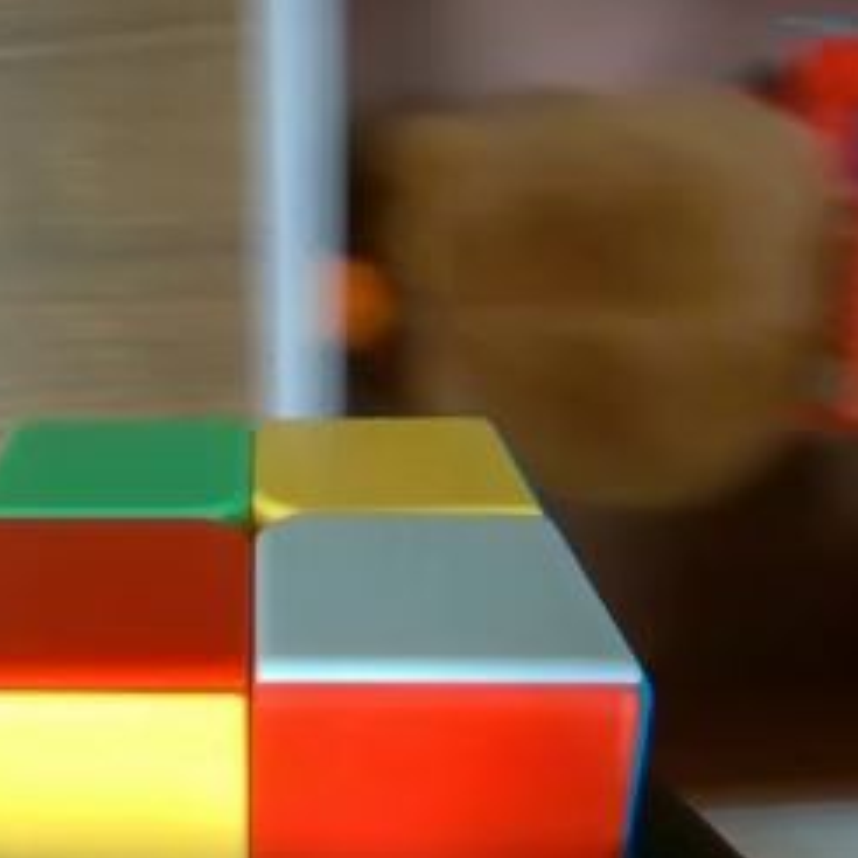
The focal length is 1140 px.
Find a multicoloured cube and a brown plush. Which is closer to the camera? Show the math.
Multicoloured cube: pixel (257, 751), depth ~ 7.2 cm
Brown plush: pixel (600, 225), depth ~ 22.4 cm
Depths: 7.2 < 22.4
Answer: multicoloured cube
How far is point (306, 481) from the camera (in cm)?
9.9
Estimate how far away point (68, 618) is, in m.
0.079
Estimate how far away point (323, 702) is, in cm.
7.1
